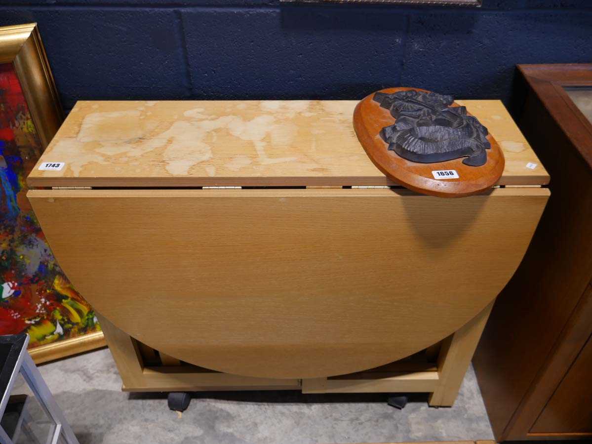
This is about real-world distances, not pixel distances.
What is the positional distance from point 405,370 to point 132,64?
3.59 feet

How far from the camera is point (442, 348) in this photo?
138cm

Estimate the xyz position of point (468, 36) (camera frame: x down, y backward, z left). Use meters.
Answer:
(-0.46, -1.24, -0.43)

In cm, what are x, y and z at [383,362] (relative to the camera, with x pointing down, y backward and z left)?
(36, -128, -22)

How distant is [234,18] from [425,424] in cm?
124

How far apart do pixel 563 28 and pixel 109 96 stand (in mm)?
1153

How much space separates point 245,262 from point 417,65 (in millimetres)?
678

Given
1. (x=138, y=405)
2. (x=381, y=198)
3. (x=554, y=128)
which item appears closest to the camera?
(x=381, y=198)

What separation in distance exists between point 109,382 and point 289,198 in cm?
101

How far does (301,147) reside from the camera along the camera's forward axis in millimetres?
1054

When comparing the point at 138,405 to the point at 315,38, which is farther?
the point at 138,405

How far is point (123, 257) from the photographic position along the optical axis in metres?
1.05

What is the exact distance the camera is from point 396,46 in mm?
1247

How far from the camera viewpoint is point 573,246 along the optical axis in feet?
3.53

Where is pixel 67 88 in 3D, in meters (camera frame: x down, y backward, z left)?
(-0.34, -1.30, 0.59)

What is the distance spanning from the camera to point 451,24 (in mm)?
1216

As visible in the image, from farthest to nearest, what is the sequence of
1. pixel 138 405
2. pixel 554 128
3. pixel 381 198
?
pixel 138 405 → pixel 554 128 → pixel 381 198

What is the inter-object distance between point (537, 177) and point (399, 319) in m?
0.44

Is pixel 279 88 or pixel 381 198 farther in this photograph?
pixel 279 88

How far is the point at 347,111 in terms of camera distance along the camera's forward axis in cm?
117

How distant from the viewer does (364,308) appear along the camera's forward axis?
1.15 meters

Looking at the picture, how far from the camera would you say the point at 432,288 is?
1117 mm

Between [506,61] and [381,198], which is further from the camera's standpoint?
[506,61]
